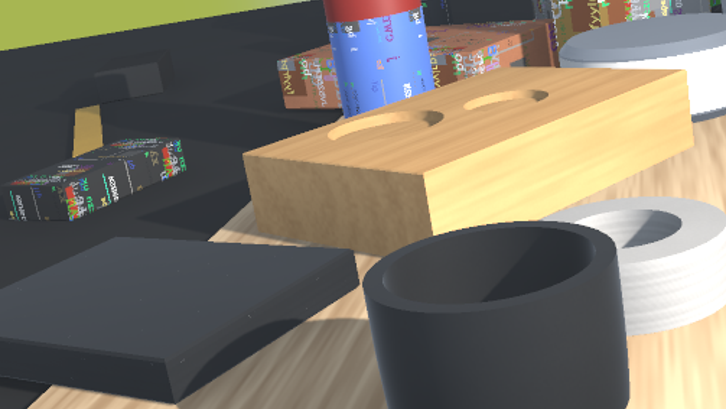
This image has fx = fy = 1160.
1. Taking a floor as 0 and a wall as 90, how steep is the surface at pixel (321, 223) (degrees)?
90
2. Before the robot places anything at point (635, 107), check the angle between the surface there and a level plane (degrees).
90
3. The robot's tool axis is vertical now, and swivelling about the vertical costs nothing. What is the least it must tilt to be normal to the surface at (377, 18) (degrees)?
89
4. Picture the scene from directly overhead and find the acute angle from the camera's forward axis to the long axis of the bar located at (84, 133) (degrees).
10
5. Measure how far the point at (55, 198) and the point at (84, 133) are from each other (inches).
8
